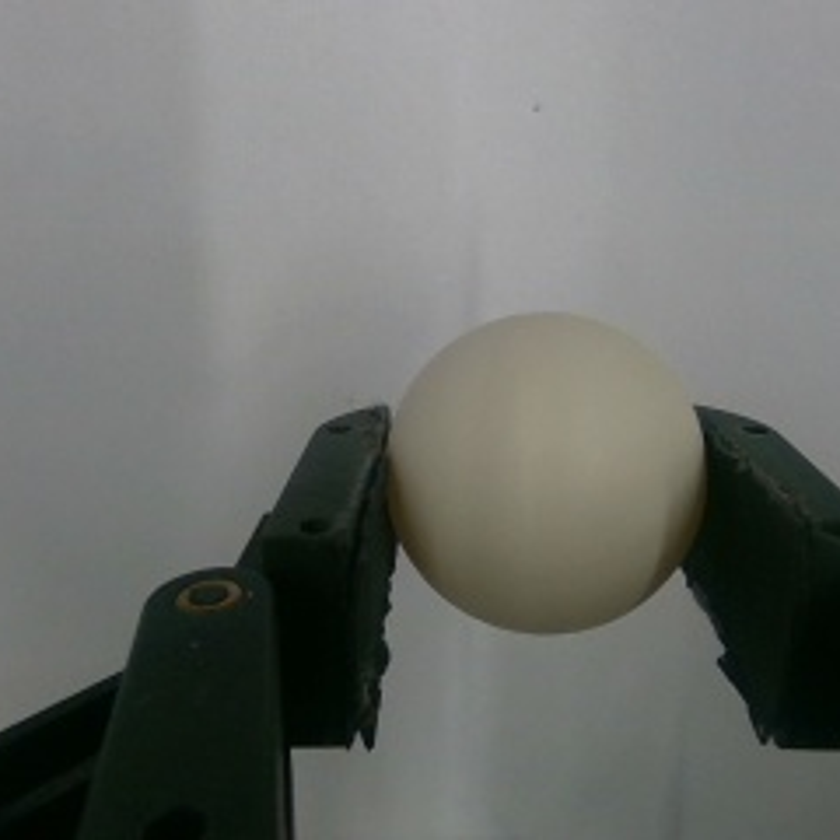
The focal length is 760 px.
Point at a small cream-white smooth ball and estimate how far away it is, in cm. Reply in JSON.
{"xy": [547, 446], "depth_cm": 7.4}
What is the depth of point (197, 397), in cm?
16.5
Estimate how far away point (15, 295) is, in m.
0.159
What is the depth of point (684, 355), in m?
0.173
